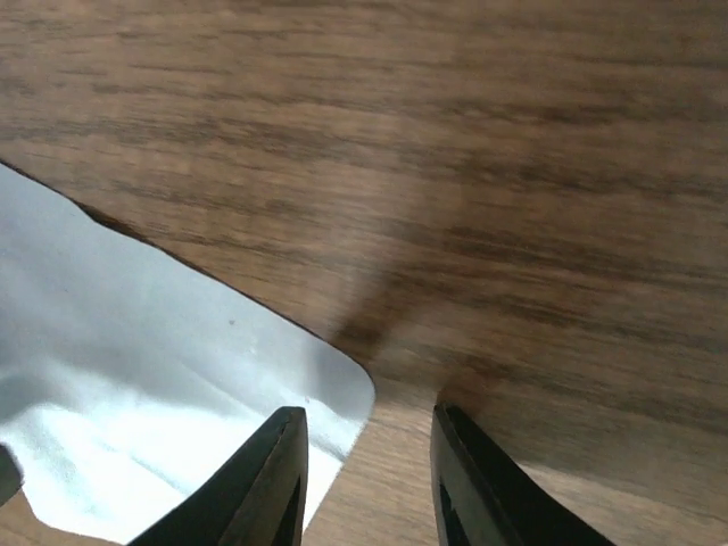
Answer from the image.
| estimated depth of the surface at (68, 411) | 14.9 cm |
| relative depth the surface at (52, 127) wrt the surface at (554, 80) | 3.6 cm |
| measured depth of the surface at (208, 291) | 10.4 cm |
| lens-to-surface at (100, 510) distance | 16.9 cm |
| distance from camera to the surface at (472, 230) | 7.7 cm |
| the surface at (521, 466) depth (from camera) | 9.3 cm |
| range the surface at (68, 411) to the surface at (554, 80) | 17.1 cm |
